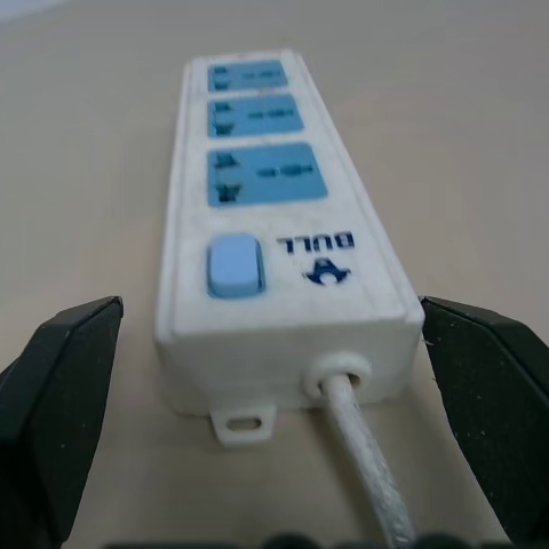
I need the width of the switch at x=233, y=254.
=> 0.01 m
